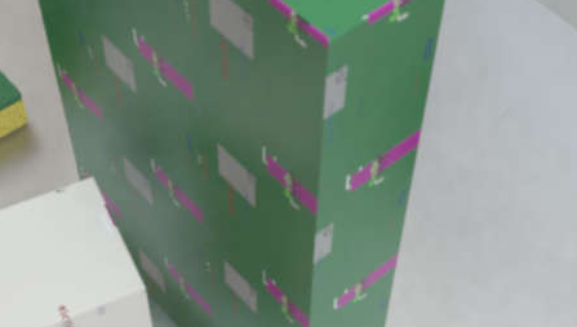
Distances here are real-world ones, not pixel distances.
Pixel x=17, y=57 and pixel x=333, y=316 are 38 centimetres apart.
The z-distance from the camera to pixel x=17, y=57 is 69 centimetres.
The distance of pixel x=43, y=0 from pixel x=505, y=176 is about 32 centimetres.
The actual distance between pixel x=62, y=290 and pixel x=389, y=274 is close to 14 centimetres.
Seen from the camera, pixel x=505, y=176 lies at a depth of 63 centimetres.
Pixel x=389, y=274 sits 42 centimetres from the camera.
